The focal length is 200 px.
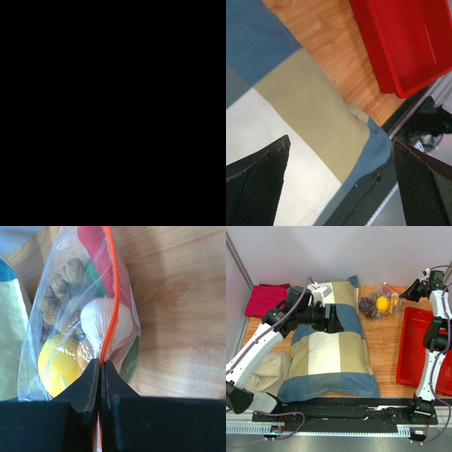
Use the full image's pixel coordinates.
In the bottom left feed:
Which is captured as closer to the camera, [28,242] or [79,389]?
[79,389]

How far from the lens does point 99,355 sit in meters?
0.143

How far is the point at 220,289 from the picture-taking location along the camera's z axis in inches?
7.26

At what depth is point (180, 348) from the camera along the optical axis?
223 mm

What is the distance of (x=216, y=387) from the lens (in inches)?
8.15

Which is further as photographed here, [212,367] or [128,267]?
[128,267]

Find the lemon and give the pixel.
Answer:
[55, 362]

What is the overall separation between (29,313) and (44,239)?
13.2 centimetres

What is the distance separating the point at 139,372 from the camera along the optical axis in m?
0.269

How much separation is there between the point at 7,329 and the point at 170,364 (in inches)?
10.51

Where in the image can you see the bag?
[57,320]

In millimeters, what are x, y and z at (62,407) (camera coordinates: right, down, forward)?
(-9, 12, 34)

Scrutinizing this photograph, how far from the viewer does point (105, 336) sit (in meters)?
0.141

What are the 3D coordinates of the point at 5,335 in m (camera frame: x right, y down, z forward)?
(-0.183, -0.006, 0.332)

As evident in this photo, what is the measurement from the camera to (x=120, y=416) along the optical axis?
33mm

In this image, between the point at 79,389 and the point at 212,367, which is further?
the point at 212,367

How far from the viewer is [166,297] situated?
0.721 feet

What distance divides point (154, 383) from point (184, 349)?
0.063 meters

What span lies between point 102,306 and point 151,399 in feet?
0.414
